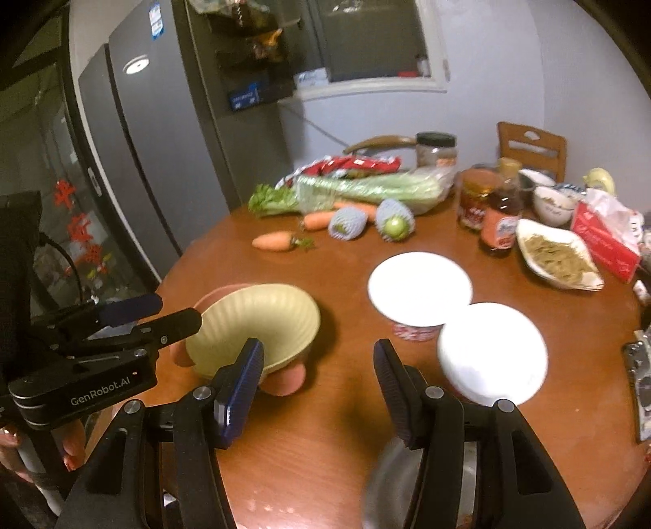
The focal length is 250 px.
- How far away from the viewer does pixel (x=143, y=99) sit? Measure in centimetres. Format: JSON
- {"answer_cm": 62.8}
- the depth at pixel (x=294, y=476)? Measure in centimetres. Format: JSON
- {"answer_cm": 16.9}
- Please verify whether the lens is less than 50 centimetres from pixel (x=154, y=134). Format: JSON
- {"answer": false}
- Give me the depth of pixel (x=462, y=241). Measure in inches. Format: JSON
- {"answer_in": 14.7}
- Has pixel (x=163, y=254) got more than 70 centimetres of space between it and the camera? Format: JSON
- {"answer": true}
